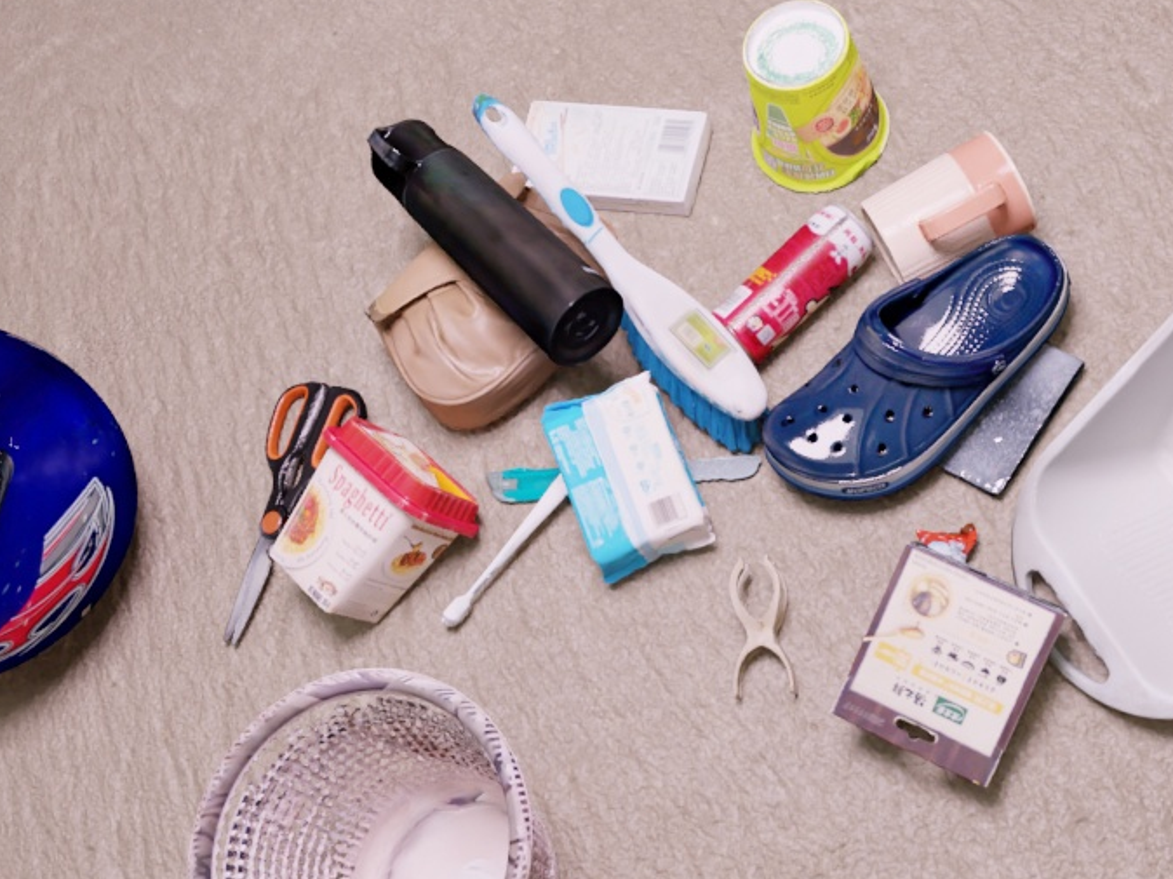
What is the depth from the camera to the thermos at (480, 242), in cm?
117.3
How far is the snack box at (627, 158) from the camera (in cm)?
131.8
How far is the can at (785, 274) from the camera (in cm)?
121.2
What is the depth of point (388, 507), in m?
1.156
